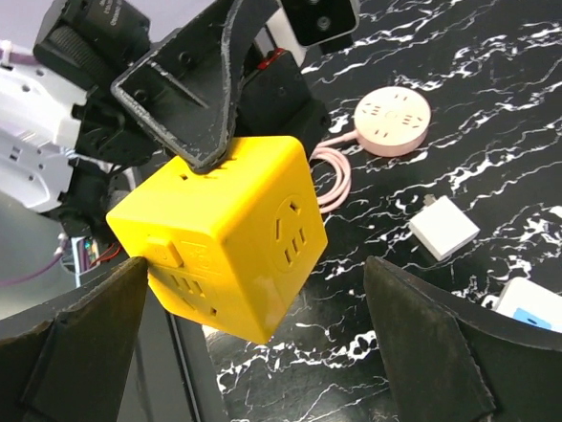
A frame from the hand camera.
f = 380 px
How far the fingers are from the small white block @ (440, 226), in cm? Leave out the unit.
35.9
